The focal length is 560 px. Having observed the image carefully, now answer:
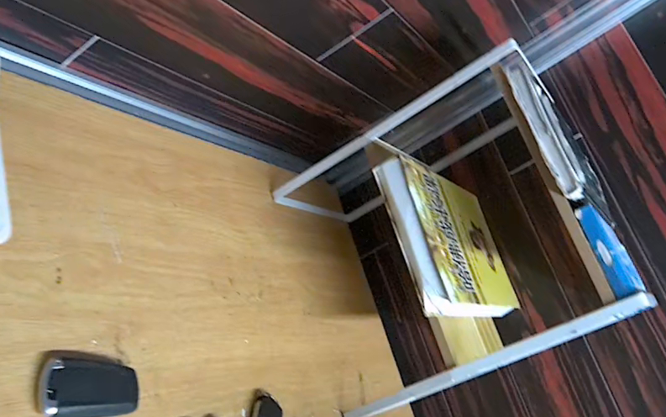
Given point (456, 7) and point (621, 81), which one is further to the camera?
point (621, 81)

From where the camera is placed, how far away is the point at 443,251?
25.14 inches

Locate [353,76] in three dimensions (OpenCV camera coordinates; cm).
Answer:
(2.8, -16.8, 77.0)

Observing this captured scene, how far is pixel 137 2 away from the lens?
536 millimetres

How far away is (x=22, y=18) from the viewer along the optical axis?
1.686 feet

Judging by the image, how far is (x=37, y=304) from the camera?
426 millimetres

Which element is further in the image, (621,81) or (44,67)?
(621,81)

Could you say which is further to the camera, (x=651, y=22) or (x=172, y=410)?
(x=651, y=22)

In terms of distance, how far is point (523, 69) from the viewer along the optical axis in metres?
0.62

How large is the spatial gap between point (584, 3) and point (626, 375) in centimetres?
47.5

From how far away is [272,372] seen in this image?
621mm

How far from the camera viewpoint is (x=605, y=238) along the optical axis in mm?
565

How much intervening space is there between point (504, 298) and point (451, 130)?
28.0 cm

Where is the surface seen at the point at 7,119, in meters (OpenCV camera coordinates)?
(-0.276, -0.070, 0.476)

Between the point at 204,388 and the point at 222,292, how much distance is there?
4.37 inches

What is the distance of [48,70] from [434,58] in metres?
0.49

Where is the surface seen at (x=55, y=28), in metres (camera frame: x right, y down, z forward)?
(-0.263, -0.160, 0.533)

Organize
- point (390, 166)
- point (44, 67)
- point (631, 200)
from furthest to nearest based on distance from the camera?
point (631, 200), point (390, 166), point (44, 67)

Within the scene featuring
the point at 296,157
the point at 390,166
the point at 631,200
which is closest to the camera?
the point at 390,166

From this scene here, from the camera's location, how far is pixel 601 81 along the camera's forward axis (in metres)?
0.81

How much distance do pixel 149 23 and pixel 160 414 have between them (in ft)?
1.15

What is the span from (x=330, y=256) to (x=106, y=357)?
44.3 cm

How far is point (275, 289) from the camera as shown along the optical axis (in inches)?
27.36
